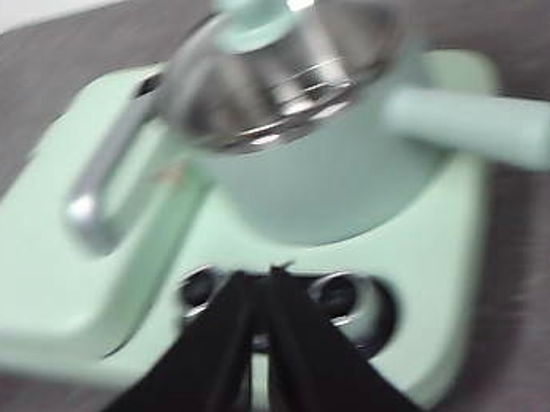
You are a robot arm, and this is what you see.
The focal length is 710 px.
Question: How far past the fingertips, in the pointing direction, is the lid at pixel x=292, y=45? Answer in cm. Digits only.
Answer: 29.1

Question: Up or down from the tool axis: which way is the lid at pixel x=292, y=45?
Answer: down

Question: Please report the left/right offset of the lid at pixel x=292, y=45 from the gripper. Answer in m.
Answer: right 0.020

